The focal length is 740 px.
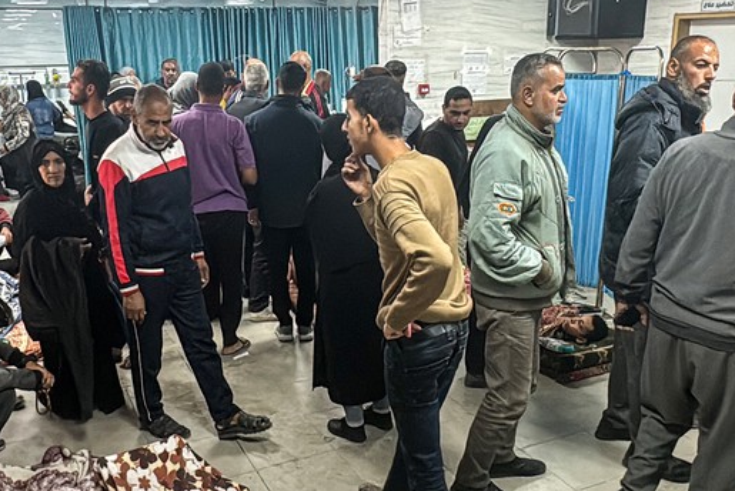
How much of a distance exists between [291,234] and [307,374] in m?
0.84

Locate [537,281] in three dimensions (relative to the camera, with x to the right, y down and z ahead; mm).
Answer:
(604, 130, 2575)

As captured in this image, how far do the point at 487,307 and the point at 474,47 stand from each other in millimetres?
5272

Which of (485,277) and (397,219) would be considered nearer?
(397,219)

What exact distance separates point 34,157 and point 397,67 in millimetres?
2887

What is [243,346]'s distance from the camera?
14.6 feet

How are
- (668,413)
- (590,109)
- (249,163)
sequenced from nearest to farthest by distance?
(668,413) < (249,163) < (590,109)

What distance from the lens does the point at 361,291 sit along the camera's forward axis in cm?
309

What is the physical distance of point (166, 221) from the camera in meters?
3.18

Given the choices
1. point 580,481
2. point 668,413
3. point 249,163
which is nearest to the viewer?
point 668,413

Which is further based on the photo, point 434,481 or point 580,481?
point 580,481

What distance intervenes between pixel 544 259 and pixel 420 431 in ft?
2.57

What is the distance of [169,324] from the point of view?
5.07 meters

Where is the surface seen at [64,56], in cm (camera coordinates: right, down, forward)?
(-455, -284, 1190)

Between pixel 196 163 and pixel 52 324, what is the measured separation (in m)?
1.13

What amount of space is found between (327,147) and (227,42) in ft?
27.0

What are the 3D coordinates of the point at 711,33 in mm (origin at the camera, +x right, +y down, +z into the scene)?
(3100, -1900, 6570)

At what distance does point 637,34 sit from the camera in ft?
23.1

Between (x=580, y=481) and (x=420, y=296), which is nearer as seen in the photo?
(x=420, y=296)

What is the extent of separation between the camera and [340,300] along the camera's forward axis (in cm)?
310

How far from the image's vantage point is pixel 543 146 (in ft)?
8.73

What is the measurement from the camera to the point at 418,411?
2.22 meters

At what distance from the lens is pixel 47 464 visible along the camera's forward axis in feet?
9.68
